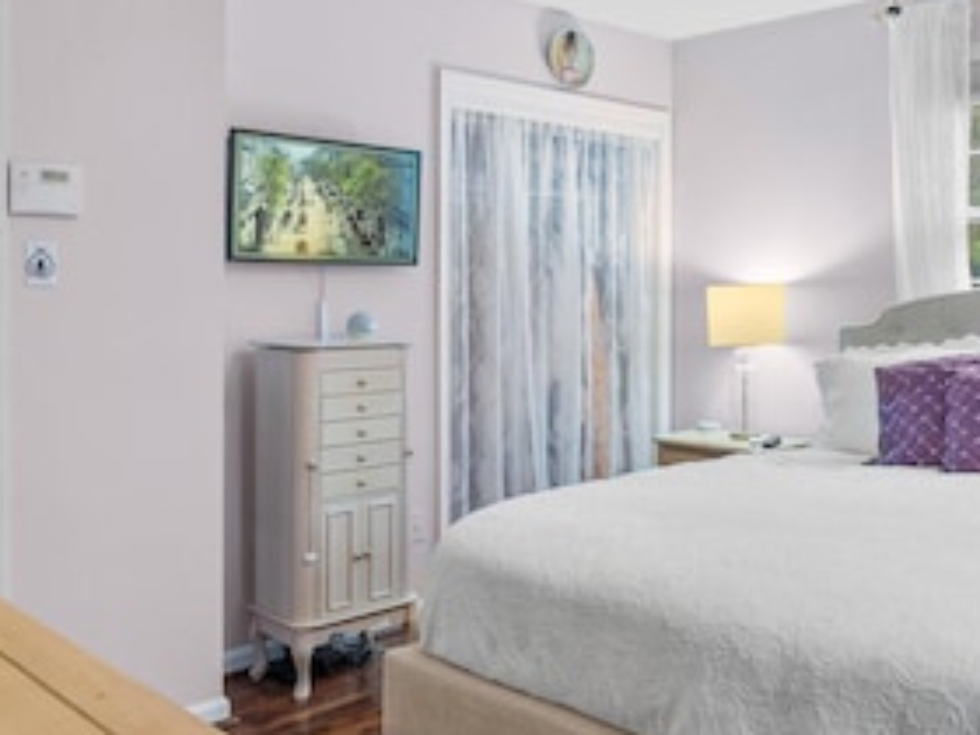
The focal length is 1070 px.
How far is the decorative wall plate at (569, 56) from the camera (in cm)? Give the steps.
Endpoints: (569, 22), (569, 90)
Real size ≈ 29.3 cm
Size in the image = 90 - 22 = 68 px
Depth = focal length · real size / size in the image = 1070 · 29.3 / 68 = 461.0 cm
